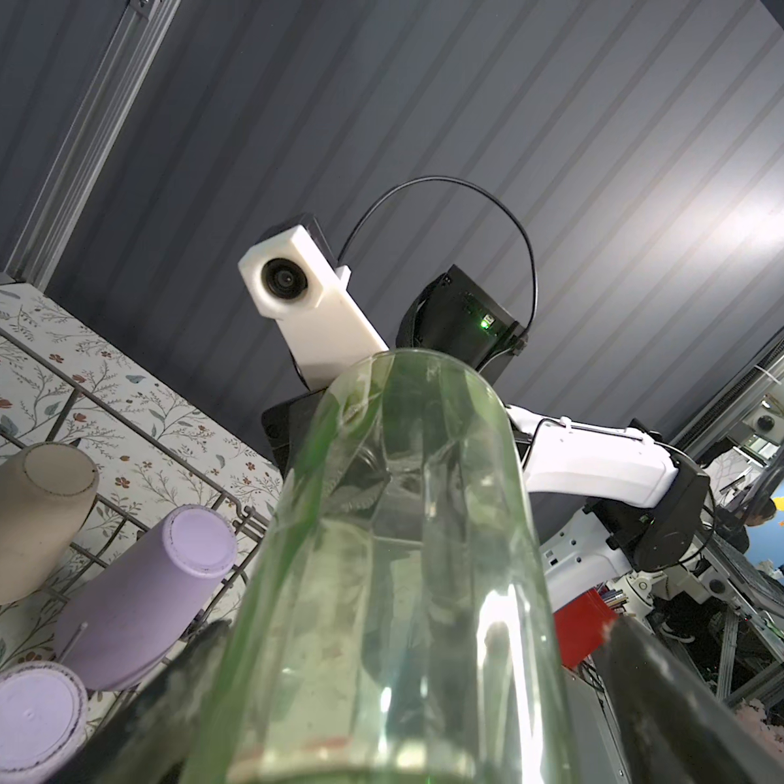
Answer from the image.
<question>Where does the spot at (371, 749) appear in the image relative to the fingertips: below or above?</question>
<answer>Below.</answer>
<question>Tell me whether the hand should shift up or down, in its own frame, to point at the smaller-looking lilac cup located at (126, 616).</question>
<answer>Down.</answer>
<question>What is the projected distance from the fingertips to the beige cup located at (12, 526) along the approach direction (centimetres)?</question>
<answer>17.7 cm.</answer>
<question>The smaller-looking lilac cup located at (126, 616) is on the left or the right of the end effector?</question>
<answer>Left.</answer>
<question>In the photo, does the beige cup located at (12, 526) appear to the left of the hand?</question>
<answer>Yep.</answer>
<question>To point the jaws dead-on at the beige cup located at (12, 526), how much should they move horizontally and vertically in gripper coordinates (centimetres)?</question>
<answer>Left by 28.2 cm, down by 12.8 cm.</answer>
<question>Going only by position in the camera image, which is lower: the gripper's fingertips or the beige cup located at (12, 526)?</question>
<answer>The gripper's fingertips.</answer>
